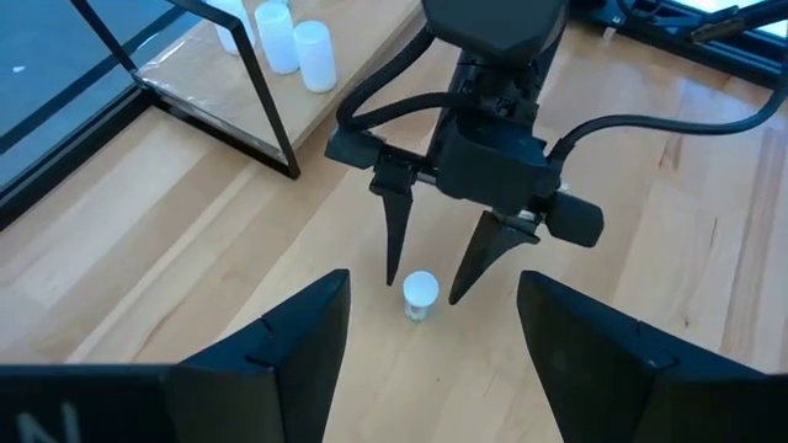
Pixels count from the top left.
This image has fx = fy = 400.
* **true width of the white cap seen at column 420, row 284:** 0.03 meters
